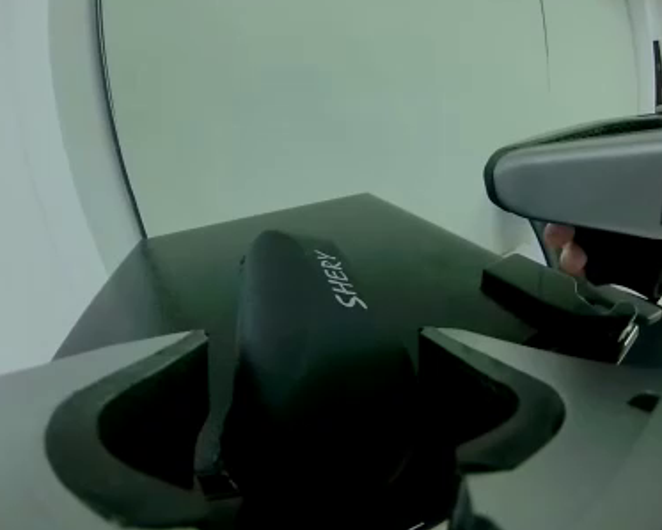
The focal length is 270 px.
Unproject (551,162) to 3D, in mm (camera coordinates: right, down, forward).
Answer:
(81, -33, 77)

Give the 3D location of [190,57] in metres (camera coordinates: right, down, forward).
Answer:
(-0.364, -0.516, 0.499)

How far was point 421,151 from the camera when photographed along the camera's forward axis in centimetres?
82.9

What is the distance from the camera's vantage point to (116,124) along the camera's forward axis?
517 millimetres

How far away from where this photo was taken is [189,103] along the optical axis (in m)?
0.56

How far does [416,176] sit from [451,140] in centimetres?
19.6

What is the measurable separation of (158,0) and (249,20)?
0.834 ft

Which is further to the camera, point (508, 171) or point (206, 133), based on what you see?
point (206, 133)

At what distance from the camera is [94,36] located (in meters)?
0.37

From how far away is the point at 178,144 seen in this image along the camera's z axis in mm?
601

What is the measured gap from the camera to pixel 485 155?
3.021ft

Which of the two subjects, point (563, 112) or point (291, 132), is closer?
point (291, 132)

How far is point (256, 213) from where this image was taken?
766mm

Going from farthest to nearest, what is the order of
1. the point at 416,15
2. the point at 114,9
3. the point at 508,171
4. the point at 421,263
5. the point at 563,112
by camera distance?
the point at 563,112 → the point at 416,15 → the point at 114,9 → the point at 421,263 → the point at 508,171

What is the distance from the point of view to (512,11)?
0.66 metres

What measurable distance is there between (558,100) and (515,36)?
45.5 centimetres

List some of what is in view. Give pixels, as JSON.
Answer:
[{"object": "black case", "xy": [307, 355]}]

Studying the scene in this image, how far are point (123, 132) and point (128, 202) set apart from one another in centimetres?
19.8
